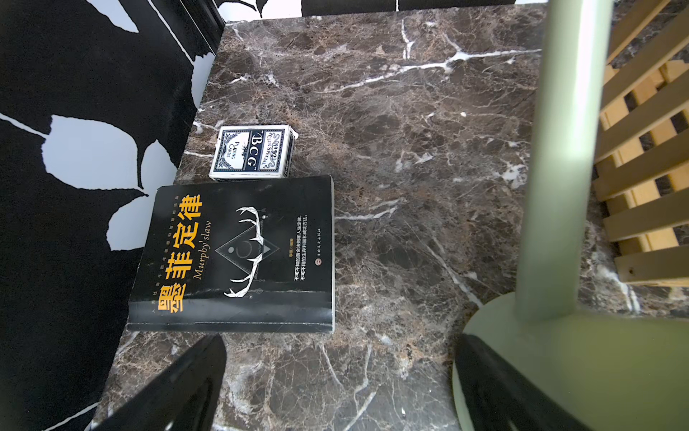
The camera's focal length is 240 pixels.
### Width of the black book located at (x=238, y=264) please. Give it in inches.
Maybe 5.8 in.

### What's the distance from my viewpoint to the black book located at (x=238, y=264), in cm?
24.7 cm, roughly.

